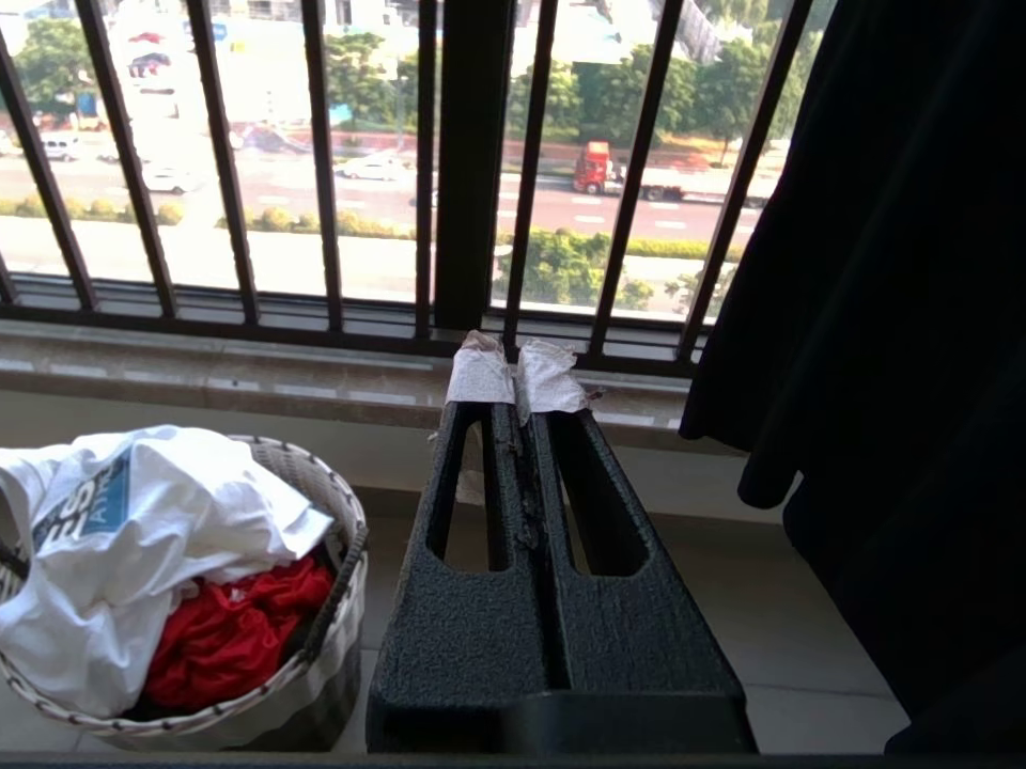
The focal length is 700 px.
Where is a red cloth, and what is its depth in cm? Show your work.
Location: (229, 628)
Opposite edges: (192, 598), (278, 667)
Span in the image = sqrt((278 - 192)^2 + (667 - 598)^2) = 110 px
Physical span ≈ 10.4 cm
Distance from the camera = focal length * physical span / span in the image = 700 * 10.4 / 110 = 66.2 cm
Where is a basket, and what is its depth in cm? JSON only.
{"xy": [291, 717], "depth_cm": 72.0}
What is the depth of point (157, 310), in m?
1.048
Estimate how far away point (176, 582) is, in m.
0.652
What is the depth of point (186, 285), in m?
1.057
